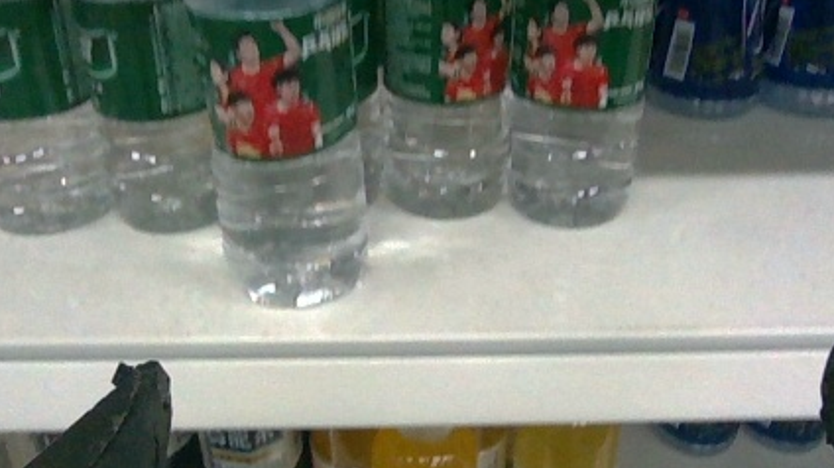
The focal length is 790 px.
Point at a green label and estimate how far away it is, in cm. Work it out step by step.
Location: (4, 52)
Endpoints: (3, 1), (11, 119)
Size in pixels = √((11 - 3)² + (119 - 1)²) = 118 px
Actual size ≈ 5.1 cm
Distance = focal length × actual size / size in pixels = 790 × 5.1 / 118 = 34.1 cm
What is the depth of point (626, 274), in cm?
34.6
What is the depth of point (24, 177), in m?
0.361
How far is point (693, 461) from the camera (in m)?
0.632
